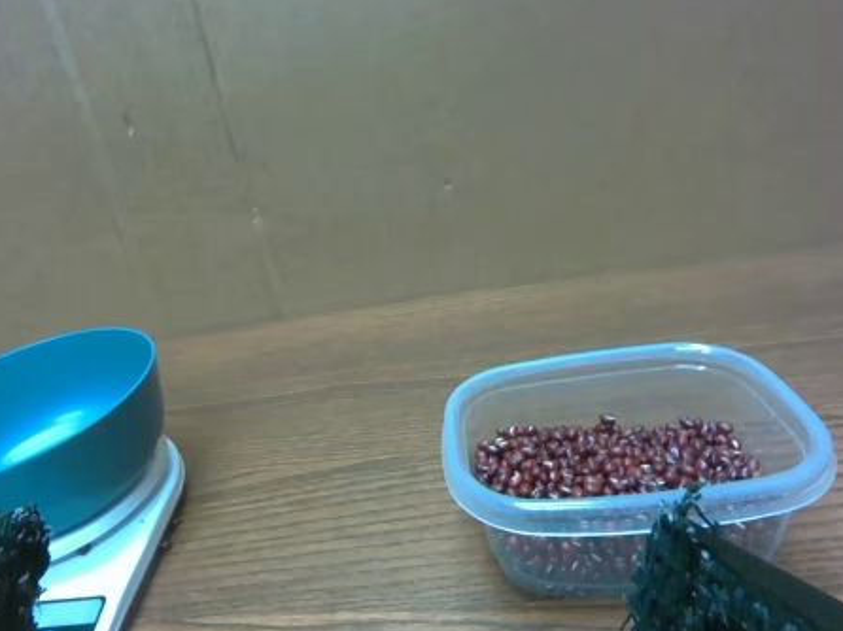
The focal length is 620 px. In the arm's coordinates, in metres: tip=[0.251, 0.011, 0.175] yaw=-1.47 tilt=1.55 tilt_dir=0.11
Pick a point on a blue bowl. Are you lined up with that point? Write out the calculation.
Blue bowl: at (36, 431)
Where the gripper would land if lowered vertically: below the picture
Error right in the picture ≈ -0.261 m
Error up in the picture ≈ 0.291 m
Picture right, in the arm's axes = (cos(yaw), sin(yaw)) = (cos(-1.47), sin(-1.47)) = (0.101, -0.995)
Picture up, in the arm's axes = (-sin(yaw), cos(yaw)) = (0.995, 0.101)
Move = error right × picture right + error up × picture up = -0.261 × (0.101, -0.995) + 0.291 × (0.995, 0.101) = (0.263, 0.289) m
New position = tip + move = (0.251, 0.011) + (0.263, 0.289) = (0.514, 0.300) m
Distance to move = √(0.263² + 0.289²) = 0.391 m
Lined up (within 0.02 m)? 0.391 ≥ 0.02, so no
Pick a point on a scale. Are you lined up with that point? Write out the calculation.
Scale: at (108, 554)
Where the gripper would land if lowered vertically: below the picture
Error right in the picture ≈ -0.175 m
Error up in the picture ≈ 0.185 m
Picture right, in the arm's axes = (cos(yaw), sin(yaw)) = (cos(-1.47), sin(-1.47)) = (0.101, -0.995)
Picture up, in the arm's axes = (-sin(yaw), cos(yaw)) = (0.995, 0.101)
Move = error right × picture right + error up × picture up = -0.175 × (0.101, -0.995) + 0.185 × (0.995, 0.101) = (0.166, 0.193) m
New position = tip + move = (0.251, 0.011) + (0.166, 0.193) = (0.417, 0.204) m
Distance to move = √(0.166² + 0.193²) = 0.255 m
Lined up (within 0.02 m)? 0.255 ≥ 0.02, so no
